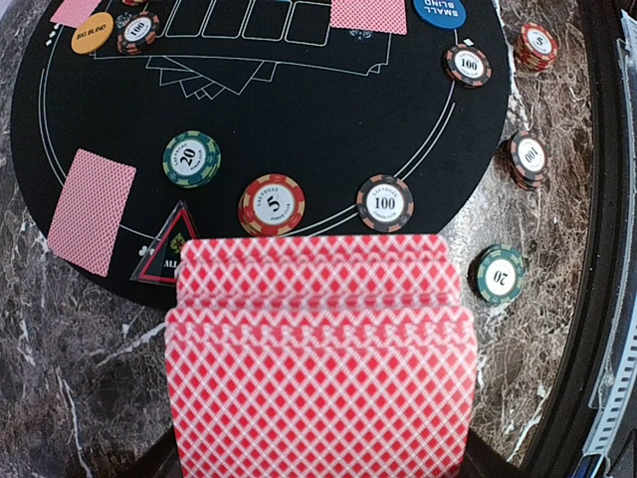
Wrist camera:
<question>How far off is the red-backed deck at x=318, y=349 from whoever took this picture (millimetres)? Digits only.</question>
<answer>62</answer>
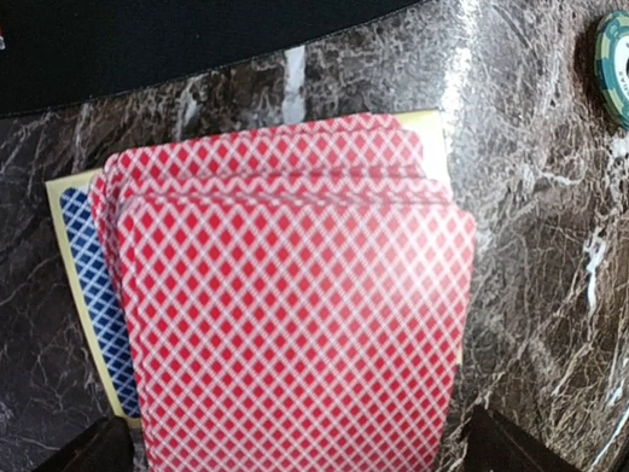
<question>How far off is the blue-and-yellow card box at x=94, y=281 from whoever took this picture (millimetres)? Digits only.</question>
<answer>82</answer>
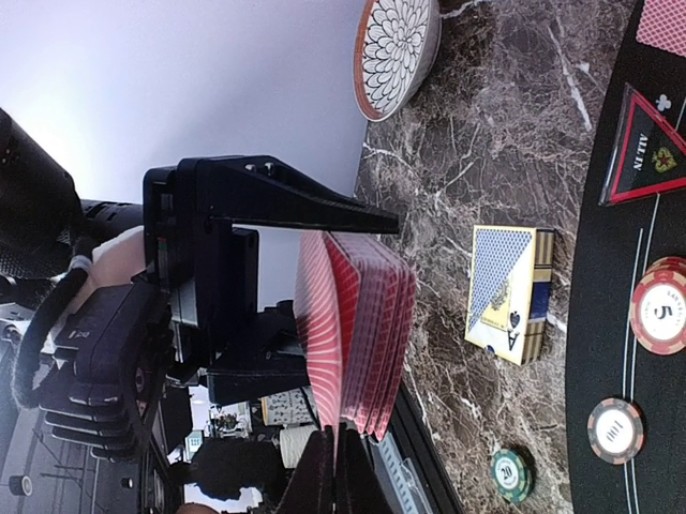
<question>How far off is pixel x=535, y=336 from whoever took this picture (millimetres)? Digits only.</question>
<answer>213</answer>
